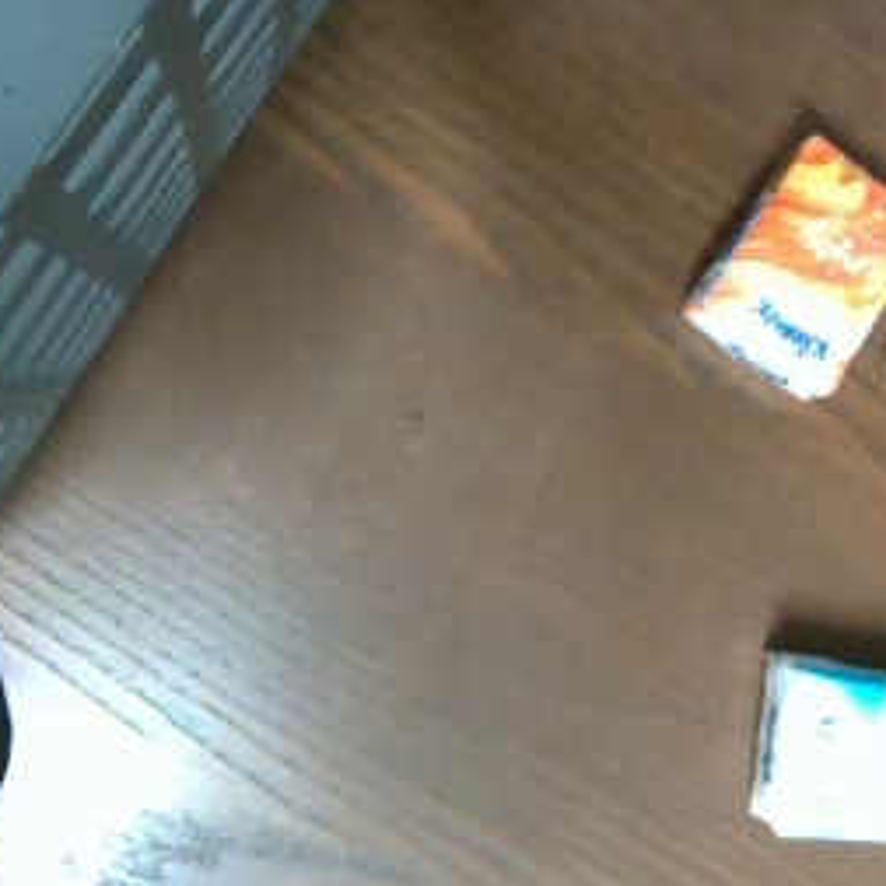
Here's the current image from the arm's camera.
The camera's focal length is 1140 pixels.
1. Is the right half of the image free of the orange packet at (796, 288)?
no
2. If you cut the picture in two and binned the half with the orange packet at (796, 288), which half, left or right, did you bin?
right
